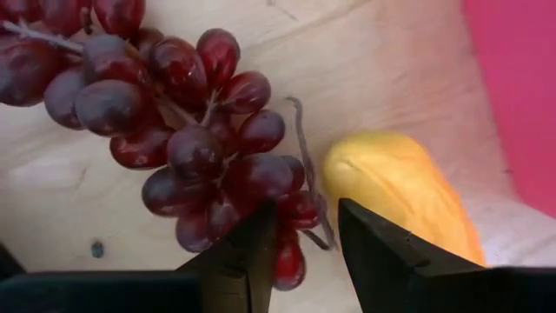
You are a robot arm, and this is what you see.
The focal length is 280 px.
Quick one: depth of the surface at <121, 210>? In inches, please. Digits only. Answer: 4.8
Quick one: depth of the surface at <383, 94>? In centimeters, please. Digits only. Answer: 13.9
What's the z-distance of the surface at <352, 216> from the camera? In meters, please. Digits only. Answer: 0.090
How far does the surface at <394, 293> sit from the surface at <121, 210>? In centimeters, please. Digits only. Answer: 11.1
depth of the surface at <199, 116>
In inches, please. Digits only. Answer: 4.0
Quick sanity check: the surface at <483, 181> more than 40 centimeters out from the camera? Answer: no
